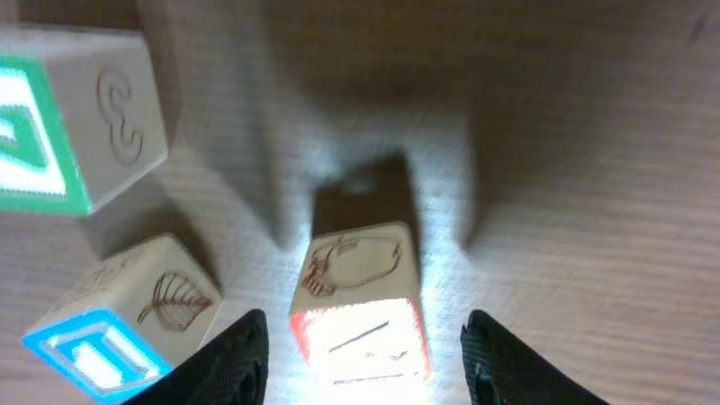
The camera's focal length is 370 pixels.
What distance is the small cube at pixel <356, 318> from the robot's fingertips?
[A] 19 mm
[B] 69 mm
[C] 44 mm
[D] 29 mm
A
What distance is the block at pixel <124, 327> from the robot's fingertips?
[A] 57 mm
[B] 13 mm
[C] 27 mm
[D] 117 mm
A
